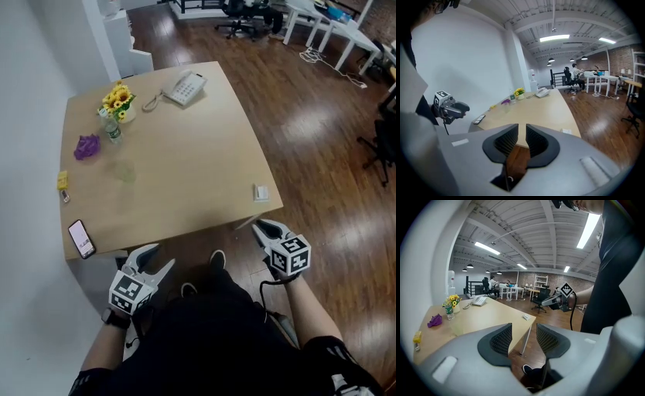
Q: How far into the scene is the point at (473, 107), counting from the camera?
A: Around 60.0 centimeters.
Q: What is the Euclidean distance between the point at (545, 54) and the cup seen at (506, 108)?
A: Around 573.6 centimeters.
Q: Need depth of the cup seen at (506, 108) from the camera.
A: Around 63.3 centimeters.
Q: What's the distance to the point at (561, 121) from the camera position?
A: Around 33.0 centimeters.
